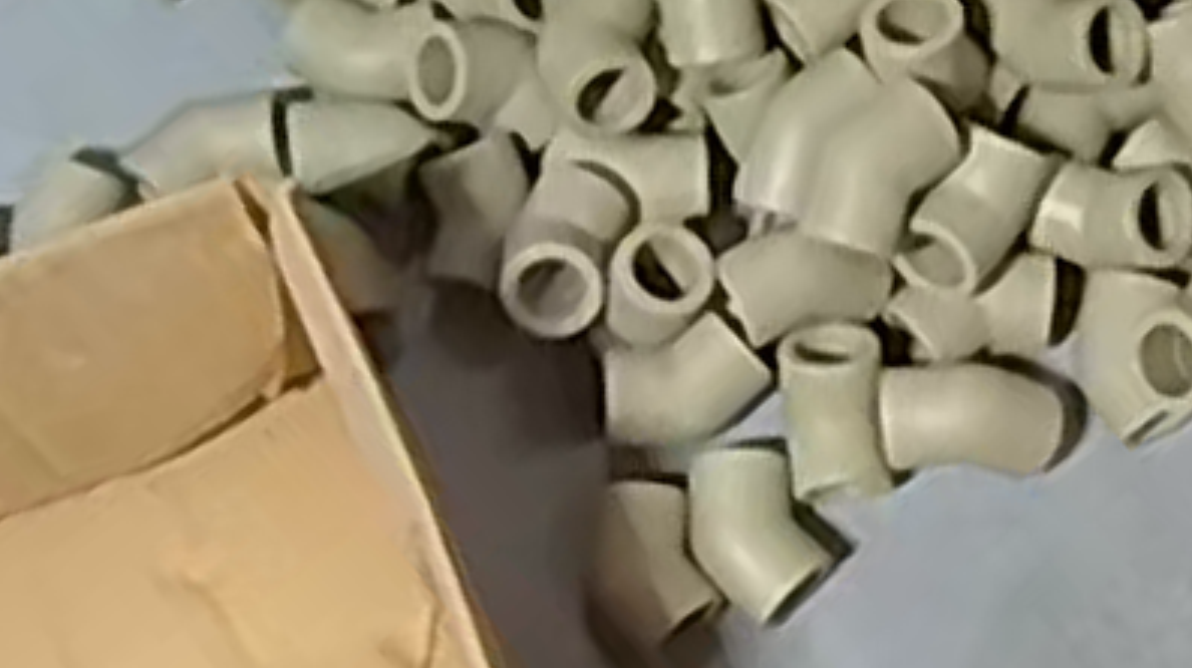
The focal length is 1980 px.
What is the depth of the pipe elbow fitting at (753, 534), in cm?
55.5
